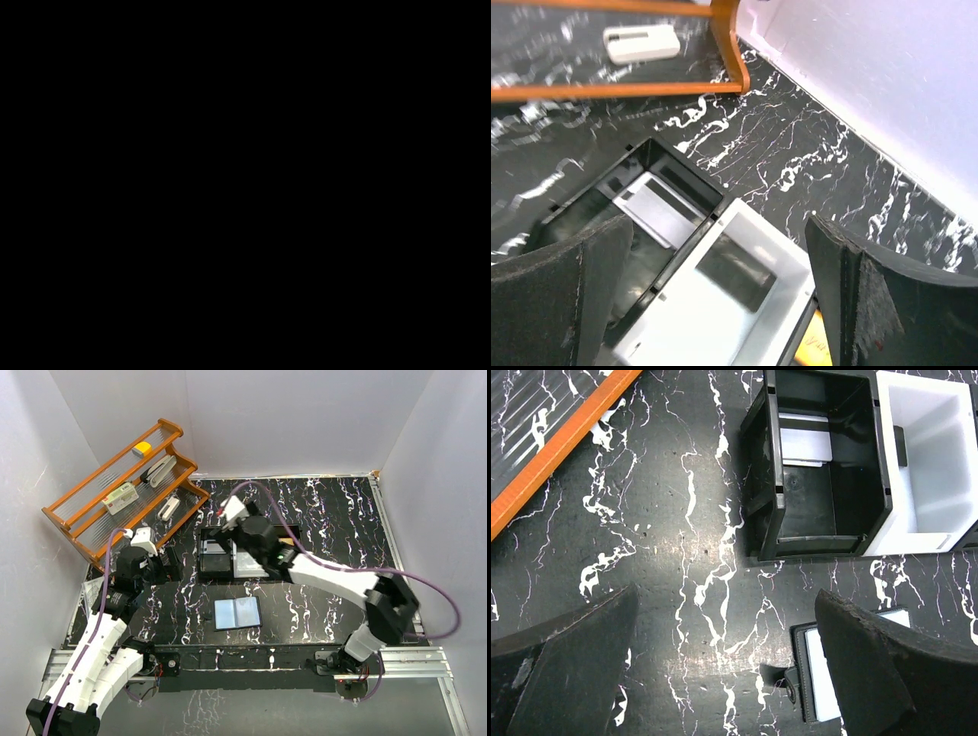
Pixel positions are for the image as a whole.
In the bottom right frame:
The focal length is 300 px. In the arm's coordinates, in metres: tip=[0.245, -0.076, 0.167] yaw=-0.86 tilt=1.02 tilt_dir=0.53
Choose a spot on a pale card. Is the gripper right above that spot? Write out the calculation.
Pale card: pixel (803, 439)
Going straight down, the gripper lands at: (684, 592)
Gap right in the image ≈ 0.131 m
Gap up in the image ≈ 0.175 m
Image right, in the arm's axes = (cos(yaw), sin(yaw)) = (cos(-0.86), sin(-0.86)) = (0.652, -0.758)
Image up, in the arm's axes = (-sin(yaw), cos(yaw)) = (0.758, 0.652)
Move = gap right × image right + gap up × image up = 0.131 × (0.652, -0.758) + 0.175 × (0.758, 0.652) = (0.218, 0.015) m
New position = tip + move = (0.245, -0.076) + (0.218, 0.015) = (0.463, -0.061) m
Distance to move = √(0.218² + 0.015²) = 0.219 m
Lined up (within 0.02 m)? 0.219 ≥ 0.02, so no
